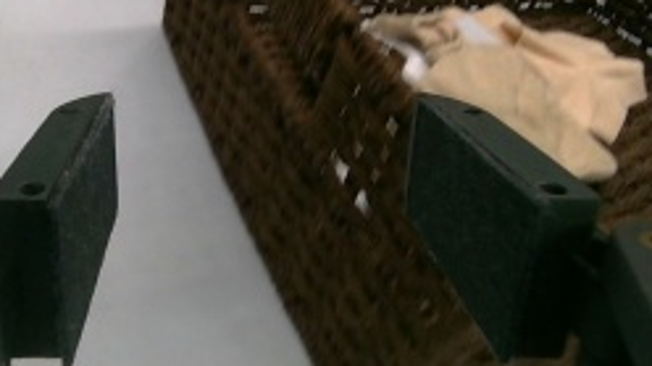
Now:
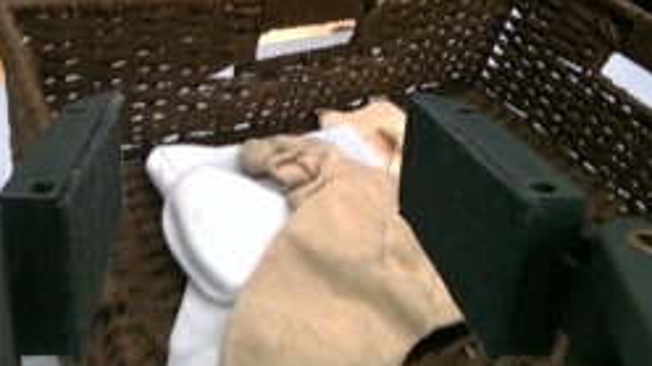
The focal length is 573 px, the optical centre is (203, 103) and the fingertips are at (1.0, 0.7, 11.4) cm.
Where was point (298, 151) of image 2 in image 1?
[436, 17]
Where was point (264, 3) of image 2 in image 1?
out of view
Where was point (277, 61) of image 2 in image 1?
out of view
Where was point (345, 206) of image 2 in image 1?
[480, 68]
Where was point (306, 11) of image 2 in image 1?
out of view
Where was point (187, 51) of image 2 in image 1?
out of view
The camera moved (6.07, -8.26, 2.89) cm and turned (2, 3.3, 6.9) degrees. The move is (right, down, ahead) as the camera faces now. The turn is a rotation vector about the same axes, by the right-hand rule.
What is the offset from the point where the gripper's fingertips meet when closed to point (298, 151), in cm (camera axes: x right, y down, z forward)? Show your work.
Same point in image 1: (436, 17)
Lens distortion: small
With the camera's turn undone = (436, 17) rotated by (-2, -3.3, -6.9) degrees = (387, 14)
Disparity in y = 14 - 151 = -137 px
Pixels from centre = 14 - 103 = -89 px
Depth = (focal length * move down - pixels from centre * move ahead) / disparity = (573 * (-8.26) - (-89) * 2.89) / (-137) = (-4732.98 - (-257.21)) / (-137) = -4475.77 / (-137) = 32.7 cm
Right of the camera = (x - centre x) * depth / focal length = (298 - 203) * 32.7 / 573 = 5.4 cm
Down from the camera = (y - centre y) * depth / focal length = (151 - 103) * 32.7 / 573 = 2.7 cm
From the fingertips = (right, down, depth) - fingertips = (5.4, 2.7, 32.7) - (1.0, 0.7, 11.4) = (4.4, 2.0, 21.3) cm
Between the fingers? no
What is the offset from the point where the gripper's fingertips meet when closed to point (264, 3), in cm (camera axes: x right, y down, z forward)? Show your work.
Same point in image 1: out of view, so can't triangulate
Estimated depth ≈ 33.6 cm
Right of the camera = (x - centre x) * depth / focal length = (264 - 203) * 33.6 / 573 = 3.6 cm
Down from the camera = (y - centre y) * depth / focal length = (3 - 103) * 33.6 / 573 = -5.9 cm
From the fingertips = (right, down, depth) - fingertips = (3.6, -5.9, 33.6) - (1.0, 0.7, 11.4) = (2.6, -6.6, 22.2) cm
Between the fingers? no
